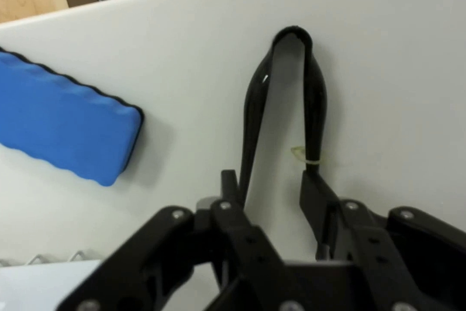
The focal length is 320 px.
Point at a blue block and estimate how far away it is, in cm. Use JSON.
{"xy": [46, 112], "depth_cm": 18.8}
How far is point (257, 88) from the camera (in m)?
0.182
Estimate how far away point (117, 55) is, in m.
0.190
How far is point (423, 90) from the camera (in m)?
0.184
